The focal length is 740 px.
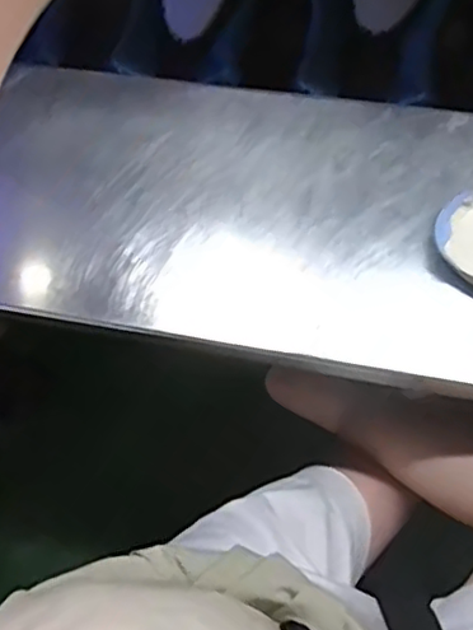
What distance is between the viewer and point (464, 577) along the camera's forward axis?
62.1cm

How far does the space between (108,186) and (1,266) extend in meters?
0.120

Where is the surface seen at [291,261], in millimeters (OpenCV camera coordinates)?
(46, -45, 608)

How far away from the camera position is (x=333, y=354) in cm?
58.5

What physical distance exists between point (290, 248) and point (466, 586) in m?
0.307

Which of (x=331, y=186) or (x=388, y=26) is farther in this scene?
(x=388, y=26)

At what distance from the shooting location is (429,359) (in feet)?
1.867

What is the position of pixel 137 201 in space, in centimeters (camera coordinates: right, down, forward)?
(-8.7, -10.0, 65.1)

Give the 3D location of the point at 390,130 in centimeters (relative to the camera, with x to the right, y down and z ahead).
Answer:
(13.4, -16.0, 62.7)

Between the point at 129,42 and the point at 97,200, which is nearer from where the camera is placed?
the point at 97,200

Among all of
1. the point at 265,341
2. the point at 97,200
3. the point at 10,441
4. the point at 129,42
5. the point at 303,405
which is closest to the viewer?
the point at 265,341

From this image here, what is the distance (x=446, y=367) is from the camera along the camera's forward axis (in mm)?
565

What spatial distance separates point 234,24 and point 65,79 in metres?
0.180

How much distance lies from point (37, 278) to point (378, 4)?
424mm

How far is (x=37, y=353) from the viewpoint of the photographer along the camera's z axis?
1.354 meters

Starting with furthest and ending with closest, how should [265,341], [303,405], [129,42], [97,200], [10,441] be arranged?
[10,441], [303,405], [129,42], [97,200], [265,341]

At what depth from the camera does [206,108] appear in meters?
0.670

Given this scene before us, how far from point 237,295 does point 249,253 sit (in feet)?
0.122

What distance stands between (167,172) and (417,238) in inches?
8.98

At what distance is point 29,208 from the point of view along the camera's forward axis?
0.682m

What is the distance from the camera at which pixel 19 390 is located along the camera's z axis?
136.7 centimetres

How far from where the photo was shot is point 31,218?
2.221ft
